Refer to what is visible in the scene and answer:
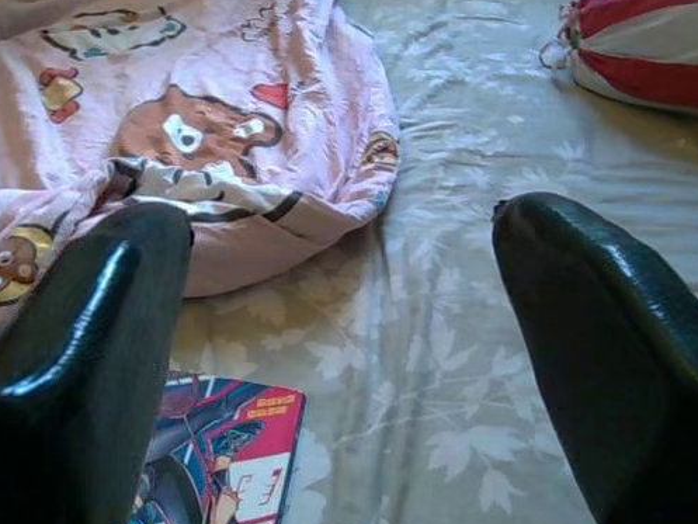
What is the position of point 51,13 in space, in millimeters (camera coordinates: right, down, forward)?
(-468, -390, 863)

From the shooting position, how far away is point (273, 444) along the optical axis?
401 millimetres

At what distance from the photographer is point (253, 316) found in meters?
0.493

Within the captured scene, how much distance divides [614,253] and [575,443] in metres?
0.028

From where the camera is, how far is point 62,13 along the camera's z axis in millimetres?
873

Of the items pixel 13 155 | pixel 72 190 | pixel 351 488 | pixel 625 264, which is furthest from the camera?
pixel 13 155

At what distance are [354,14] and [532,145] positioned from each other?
17.89 inches

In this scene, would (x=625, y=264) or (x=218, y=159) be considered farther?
(x=218, y=159)

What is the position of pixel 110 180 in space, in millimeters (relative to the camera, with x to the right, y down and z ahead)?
(-213, -72, 498)

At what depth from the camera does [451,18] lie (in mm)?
991

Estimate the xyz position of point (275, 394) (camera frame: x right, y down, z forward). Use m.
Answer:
(-0.055, 0.099, 0.429)

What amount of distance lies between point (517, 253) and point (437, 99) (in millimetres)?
735

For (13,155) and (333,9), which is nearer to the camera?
(13,155)

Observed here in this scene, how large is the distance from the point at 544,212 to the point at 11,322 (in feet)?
0.238

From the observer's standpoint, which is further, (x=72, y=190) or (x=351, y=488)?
(x=72, y=190)

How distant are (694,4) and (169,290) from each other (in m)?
0.805

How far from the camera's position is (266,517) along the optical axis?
36.4 centimetres

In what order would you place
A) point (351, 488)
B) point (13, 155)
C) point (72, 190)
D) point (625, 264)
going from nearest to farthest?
point (625, 264) < point (351, 488) < point (72, 190) < point (13, 155)

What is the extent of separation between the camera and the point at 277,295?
512mm

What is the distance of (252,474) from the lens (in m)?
0.384

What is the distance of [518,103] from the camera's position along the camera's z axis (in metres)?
0.792

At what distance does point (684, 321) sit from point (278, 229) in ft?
1.413

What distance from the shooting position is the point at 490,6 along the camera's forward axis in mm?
1038
